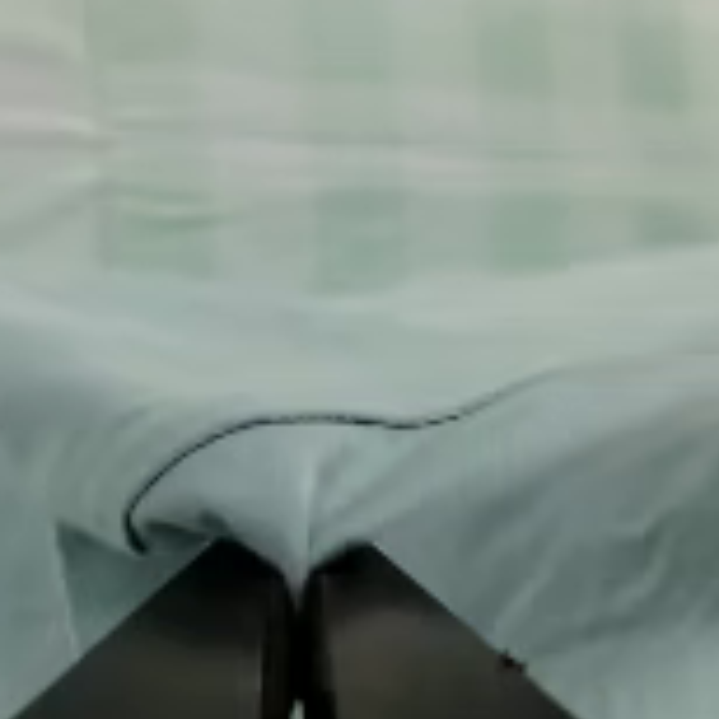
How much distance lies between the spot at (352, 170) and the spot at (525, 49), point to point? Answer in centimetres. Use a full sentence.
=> In the real scene, the spot at (352, 170) and the spot at (525, 49) are separated by 9.7 cm, point to point.
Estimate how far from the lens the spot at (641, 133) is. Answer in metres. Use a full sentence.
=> The distance from the camera to the spot at (641, 133) is 0.476 m.
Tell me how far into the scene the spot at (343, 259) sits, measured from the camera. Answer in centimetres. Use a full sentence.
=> Seen from the camera, the spot at (343, 259) lies at a depth of 39.7 cm.
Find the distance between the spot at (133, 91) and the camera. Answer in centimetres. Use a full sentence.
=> The spot at (133, 91) appears at a camera distance of 35.7 cm.
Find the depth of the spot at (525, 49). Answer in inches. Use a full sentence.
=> The spot at (525, 49) lies at roughly 17.5 in from the camera.
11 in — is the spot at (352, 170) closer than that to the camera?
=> no
